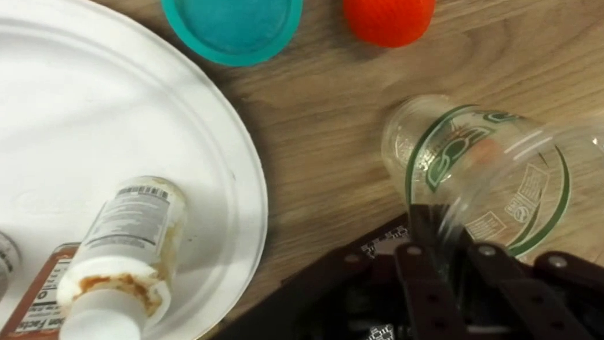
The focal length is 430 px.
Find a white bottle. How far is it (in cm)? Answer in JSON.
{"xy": [115, 281], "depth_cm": 16.5}
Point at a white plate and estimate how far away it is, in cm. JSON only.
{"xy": [105, 112], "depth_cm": 21.1}
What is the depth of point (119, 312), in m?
0.153
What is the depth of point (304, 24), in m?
0.219
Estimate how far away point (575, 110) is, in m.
0.285
